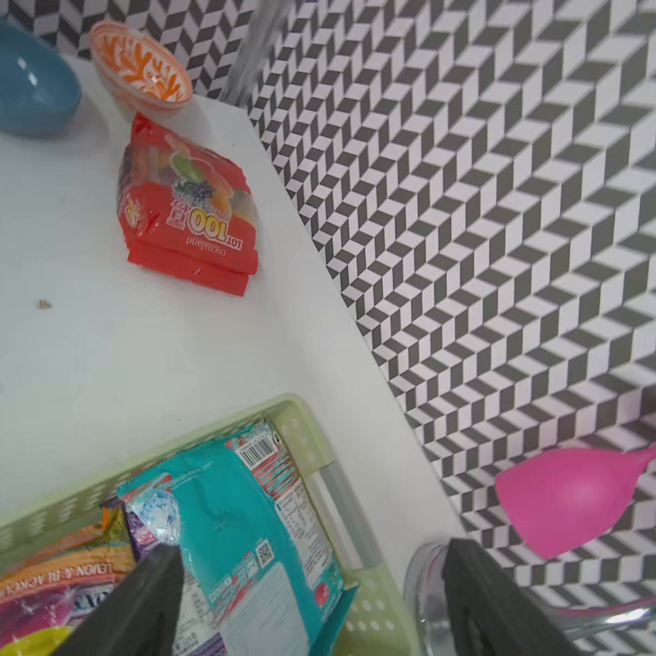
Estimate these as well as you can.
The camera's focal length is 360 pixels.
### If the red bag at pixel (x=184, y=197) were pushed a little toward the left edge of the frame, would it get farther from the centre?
yes

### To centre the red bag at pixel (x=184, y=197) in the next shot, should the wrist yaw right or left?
left

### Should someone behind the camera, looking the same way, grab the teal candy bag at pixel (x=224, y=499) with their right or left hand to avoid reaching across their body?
left

